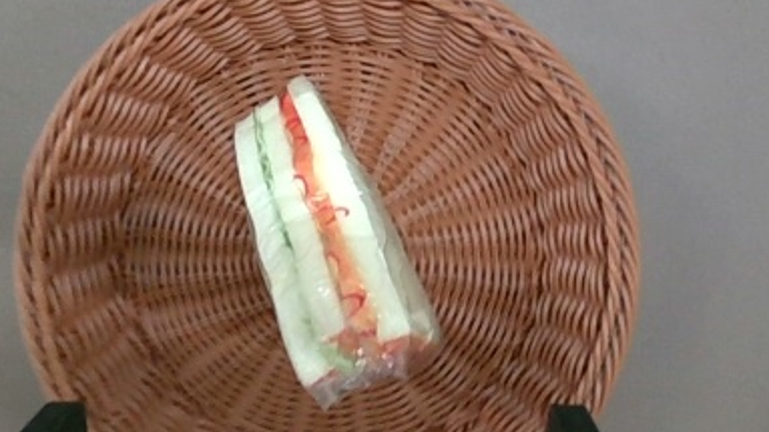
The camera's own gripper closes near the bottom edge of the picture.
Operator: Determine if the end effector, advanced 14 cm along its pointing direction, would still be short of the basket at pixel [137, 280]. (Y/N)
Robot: Y
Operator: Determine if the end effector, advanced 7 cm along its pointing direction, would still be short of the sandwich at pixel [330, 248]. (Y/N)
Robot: Y
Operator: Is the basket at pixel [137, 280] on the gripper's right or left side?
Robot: left
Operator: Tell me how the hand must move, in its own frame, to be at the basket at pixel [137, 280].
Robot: left 11.4 cm, down 4.7 cm and forward 24.2 cm
